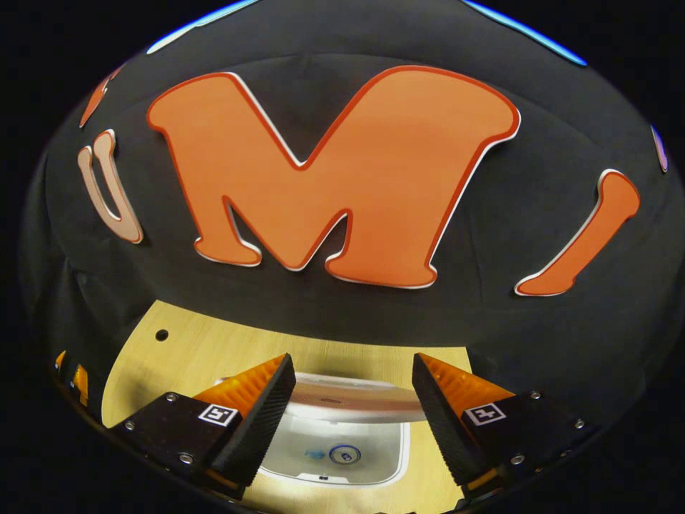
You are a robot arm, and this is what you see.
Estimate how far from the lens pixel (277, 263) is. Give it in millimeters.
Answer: 290
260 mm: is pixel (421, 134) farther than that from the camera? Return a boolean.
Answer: False
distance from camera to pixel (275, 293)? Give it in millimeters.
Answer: 352
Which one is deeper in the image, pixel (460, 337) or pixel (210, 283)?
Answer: pixel (460, 337)
